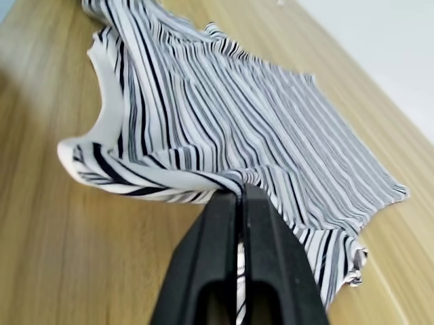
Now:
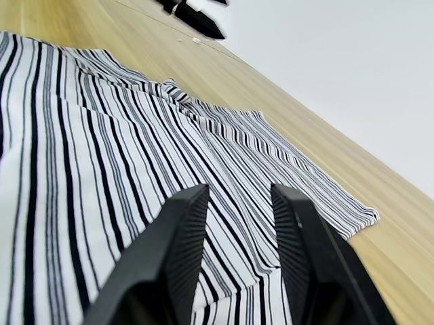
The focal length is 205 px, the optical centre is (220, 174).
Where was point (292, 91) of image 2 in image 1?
[375, 70]
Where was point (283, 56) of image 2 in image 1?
[375, 30]
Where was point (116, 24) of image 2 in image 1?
out of view
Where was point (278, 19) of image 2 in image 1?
out of view
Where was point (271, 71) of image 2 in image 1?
[357, 45]
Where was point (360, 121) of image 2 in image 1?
out of view
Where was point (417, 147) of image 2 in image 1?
out of view
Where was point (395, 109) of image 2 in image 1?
out of view
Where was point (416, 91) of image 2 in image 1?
out of view
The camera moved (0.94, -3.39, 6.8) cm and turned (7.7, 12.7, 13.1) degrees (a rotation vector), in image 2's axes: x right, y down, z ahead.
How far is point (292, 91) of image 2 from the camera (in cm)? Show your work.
Match in image 1: (375, 70)
Lens distortion: small
Without the rotation = (375, 70) rotated by (-7.7, -12.7, -13.1) degrees = (288, 90)
Shift in x = 288 − 292 = -4 px, too small to triangulate
Depth by eye ≈ 68.7 cm
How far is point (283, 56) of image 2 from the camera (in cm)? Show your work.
Match in image 1: (375, 30)
Lens distortion: small
Without the rotation = (375, 30) rotated by (-7.7, -12.7, -13.1) degrees = (279, 60)
Shift in x = 279 − 283 = -4 px, too small to triangulate
Depth by eye ≈ 68.5 cm
